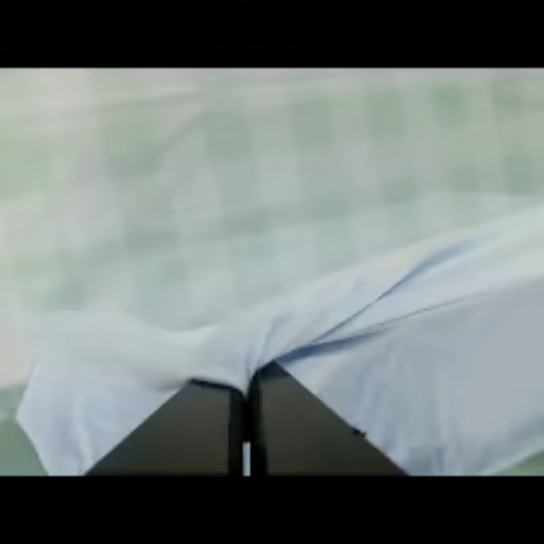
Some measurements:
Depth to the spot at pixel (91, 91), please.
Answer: roughly 415 millimetres
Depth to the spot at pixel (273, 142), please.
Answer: roughly 474 millimetres
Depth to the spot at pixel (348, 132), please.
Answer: roughly 504 millimetres
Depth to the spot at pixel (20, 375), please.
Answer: roughly 389 millimetres
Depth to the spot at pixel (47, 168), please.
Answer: roughly 400 millimetres
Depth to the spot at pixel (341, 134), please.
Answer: roughly 501 millimetres
